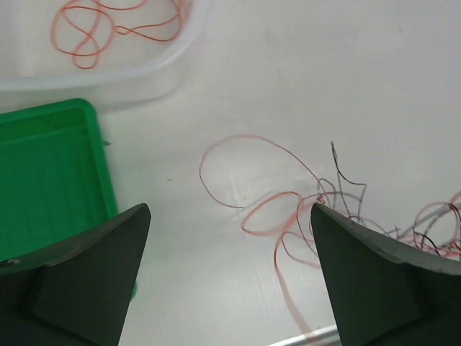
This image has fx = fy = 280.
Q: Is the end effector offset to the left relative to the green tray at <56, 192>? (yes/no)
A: no
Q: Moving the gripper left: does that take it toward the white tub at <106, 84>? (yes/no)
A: yes
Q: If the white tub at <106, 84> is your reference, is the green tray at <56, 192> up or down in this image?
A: down
